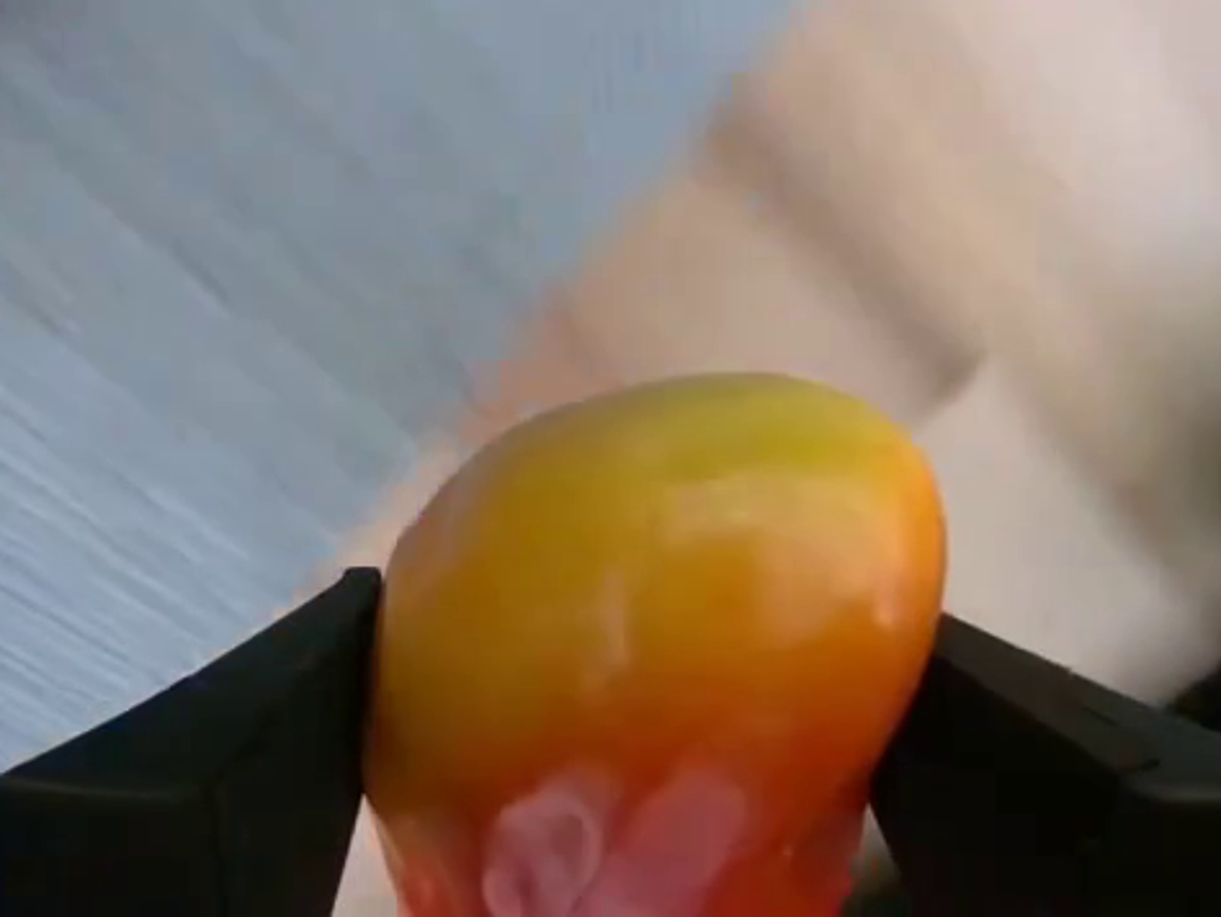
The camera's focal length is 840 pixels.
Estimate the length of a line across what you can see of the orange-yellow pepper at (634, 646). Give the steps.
Physical span ≈ 5.3 cm
Edges: (379, 646), (928, 646)
Apparent span = 928 - 379 = 549 px
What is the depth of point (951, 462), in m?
0.19
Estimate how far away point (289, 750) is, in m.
0.07
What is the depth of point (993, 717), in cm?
7.1
